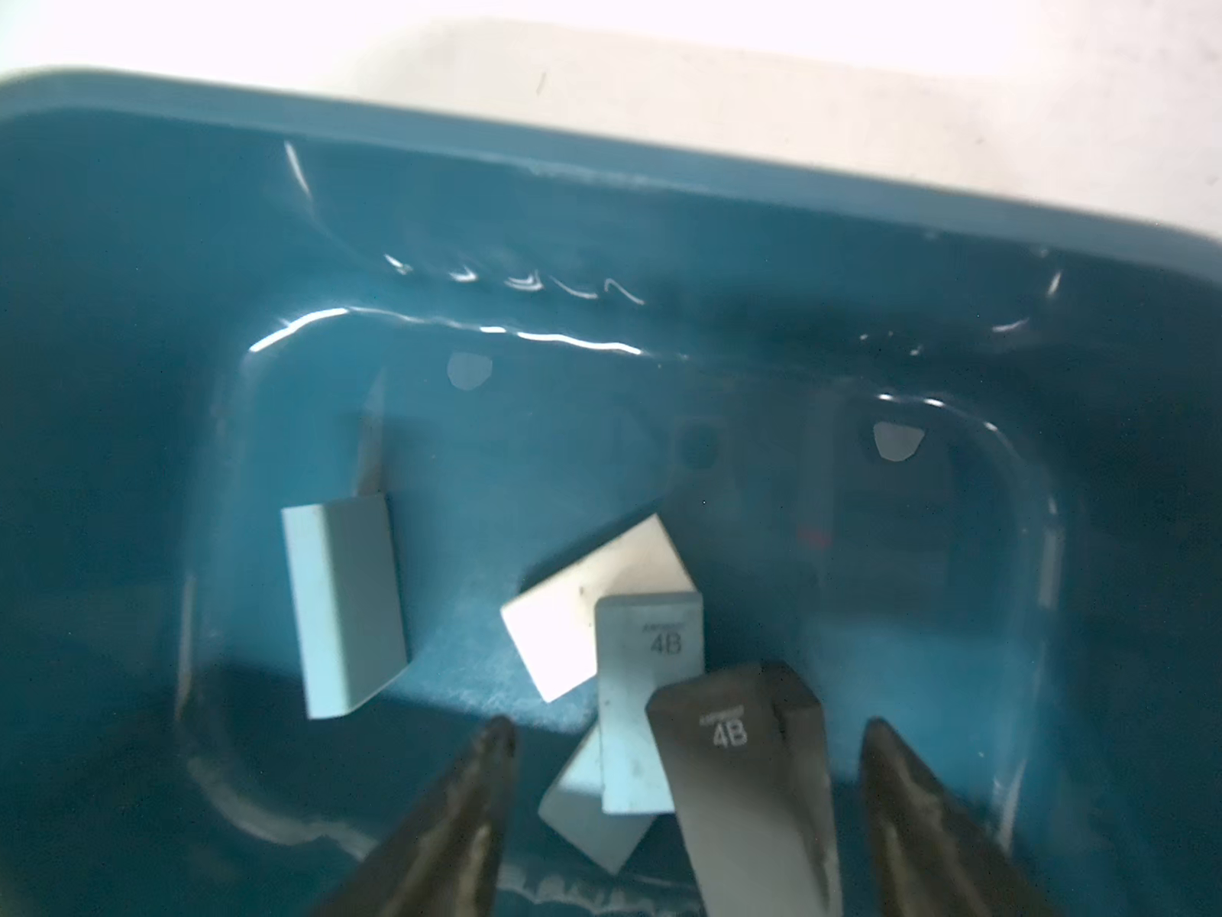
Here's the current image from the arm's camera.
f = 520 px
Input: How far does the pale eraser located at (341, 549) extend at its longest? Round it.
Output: 2 inches
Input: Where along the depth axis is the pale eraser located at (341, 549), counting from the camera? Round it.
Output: 5 inches
